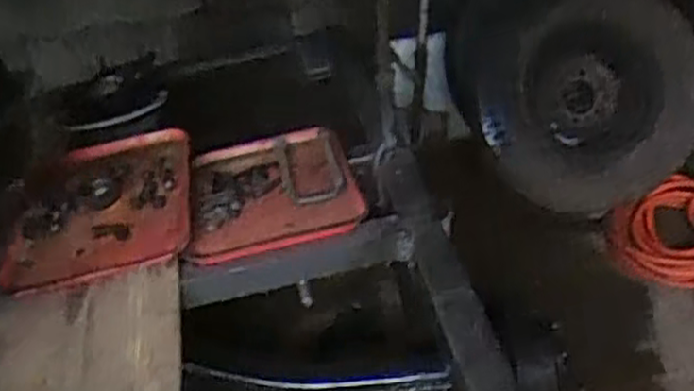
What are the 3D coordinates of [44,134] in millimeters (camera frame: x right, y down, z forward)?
(-517, -104, 1287)

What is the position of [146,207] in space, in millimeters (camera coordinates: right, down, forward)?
(-324, 19, 1209)

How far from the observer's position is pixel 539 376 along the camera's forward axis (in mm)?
1389

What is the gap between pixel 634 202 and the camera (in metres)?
2.12

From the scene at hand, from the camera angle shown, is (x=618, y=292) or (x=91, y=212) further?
(x=618, y=292)

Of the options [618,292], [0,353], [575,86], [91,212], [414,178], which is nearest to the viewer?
[0,353]

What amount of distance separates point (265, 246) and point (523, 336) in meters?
0.56

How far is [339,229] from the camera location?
1.14 m

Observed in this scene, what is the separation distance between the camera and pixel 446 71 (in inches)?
91.56

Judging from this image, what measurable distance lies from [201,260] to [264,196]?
19.1 cm

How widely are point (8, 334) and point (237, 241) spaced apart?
0.34 metres

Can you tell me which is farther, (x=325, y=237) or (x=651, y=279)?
(x=651, y=279)

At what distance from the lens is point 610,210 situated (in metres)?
2.10

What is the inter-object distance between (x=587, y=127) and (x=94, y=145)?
133.4 centimetres

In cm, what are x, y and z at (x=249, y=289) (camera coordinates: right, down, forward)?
(-14.5, 14.1, 111.2)

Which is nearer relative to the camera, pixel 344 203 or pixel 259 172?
pixel 344 203

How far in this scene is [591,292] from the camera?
1709 millimetres

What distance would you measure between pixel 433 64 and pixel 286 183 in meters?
1.18

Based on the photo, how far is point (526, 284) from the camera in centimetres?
163.4

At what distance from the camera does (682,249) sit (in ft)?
6.05

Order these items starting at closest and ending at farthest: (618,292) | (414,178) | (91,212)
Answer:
(91,212)
(414,178)
(618,292)

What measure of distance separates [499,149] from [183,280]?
41.88 inches

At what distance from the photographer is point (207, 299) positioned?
1123 millimetres
